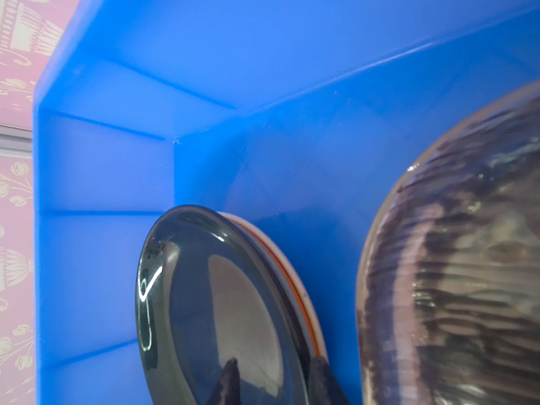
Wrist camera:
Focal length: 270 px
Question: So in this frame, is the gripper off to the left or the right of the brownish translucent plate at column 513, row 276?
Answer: Left.

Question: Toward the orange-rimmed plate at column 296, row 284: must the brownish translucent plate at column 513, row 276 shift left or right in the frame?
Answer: Left.

